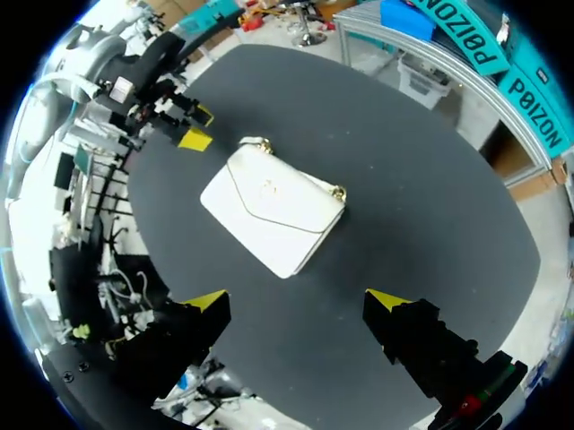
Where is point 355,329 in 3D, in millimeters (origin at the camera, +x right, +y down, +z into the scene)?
(94, 173, 263)

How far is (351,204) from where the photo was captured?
0.291m

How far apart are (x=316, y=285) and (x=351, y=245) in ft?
0.276

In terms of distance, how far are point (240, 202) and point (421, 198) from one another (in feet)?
0.945

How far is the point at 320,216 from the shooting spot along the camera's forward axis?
0.807 feet

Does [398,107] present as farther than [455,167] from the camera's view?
Yes

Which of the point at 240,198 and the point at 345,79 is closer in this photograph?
the point at 240,198

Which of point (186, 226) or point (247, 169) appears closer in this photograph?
point (247, 169)

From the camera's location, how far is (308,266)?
0.296 meters

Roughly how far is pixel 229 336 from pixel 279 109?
477 millimetres

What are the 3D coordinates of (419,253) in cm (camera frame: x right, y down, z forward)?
(19.3, 5.0, 25.4)

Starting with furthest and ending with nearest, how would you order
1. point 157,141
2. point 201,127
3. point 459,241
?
point 157,141 > point 201,127 > point 459,241

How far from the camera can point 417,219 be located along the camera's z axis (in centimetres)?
26.1

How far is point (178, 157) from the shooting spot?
0.409m

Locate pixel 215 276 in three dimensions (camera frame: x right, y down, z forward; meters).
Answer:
(-0.159, 0.105, 0.336)

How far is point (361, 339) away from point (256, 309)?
19.0cm

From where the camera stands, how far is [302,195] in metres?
0.256

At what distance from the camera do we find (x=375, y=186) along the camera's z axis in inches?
11.22

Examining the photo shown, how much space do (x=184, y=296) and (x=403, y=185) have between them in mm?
492

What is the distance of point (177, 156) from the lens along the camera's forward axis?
411mm

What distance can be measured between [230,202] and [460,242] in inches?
15.39

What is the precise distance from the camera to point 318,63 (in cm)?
34.5

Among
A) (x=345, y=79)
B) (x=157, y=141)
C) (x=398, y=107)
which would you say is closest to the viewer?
(x=398, y=107)
